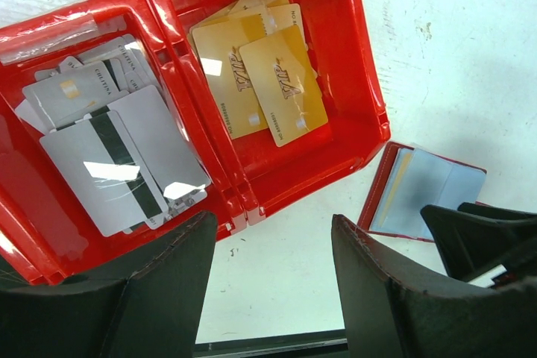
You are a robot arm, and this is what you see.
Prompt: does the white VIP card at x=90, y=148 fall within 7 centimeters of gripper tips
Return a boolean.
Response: False

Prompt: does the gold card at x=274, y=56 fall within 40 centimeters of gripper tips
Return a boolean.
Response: True

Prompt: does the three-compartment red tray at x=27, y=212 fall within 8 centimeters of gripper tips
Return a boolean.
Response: False

